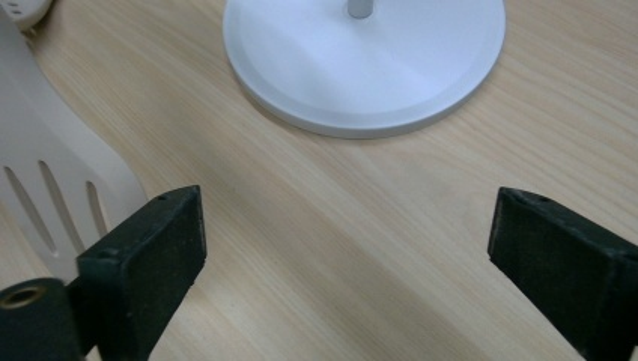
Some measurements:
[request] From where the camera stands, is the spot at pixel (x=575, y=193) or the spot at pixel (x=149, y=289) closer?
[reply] The spot at pixel (x=149, y=289)
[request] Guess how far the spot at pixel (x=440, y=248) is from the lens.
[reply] 18.9 cm
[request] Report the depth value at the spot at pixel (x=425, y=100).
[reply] 21.3 cm
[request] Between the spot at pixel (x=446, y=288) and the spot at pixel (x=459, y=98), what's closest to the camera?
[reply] The spot at pixel (x=446, y=288)
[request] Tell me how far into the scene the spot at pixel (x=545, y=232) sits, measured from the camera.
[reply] 7.6 cm
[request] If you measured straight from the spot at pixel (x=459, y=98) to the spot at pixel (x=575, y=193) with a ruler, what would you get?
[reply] 9.0 cm
